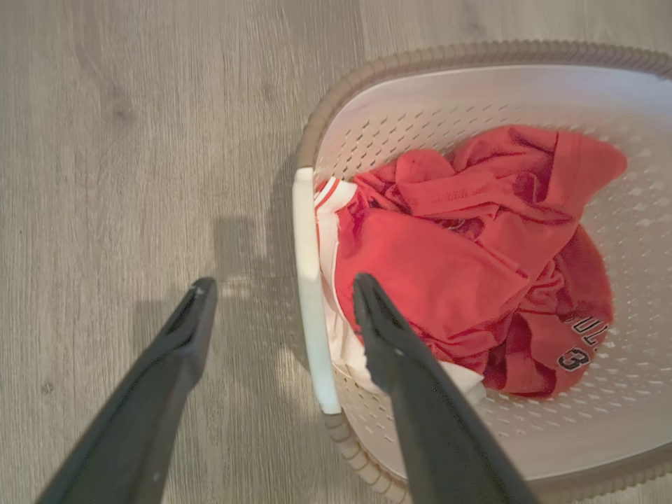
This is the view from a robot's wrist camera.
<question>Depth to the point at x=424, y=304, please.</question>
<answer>26.9 cm</answer>
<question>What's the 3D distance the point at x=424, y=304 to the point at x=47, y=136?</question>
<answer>36.8 cm</answer>
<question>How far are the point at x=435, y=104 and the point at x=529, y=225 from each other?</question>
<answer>12.4 cm</answer>
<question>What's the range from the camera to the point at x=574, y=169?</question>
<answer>27.5 cm</answer>
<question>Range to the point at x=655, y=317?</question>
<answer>27.8 cm</answer>
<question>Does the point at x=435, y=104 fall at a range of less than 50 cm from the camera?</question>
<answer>Yes</answer>
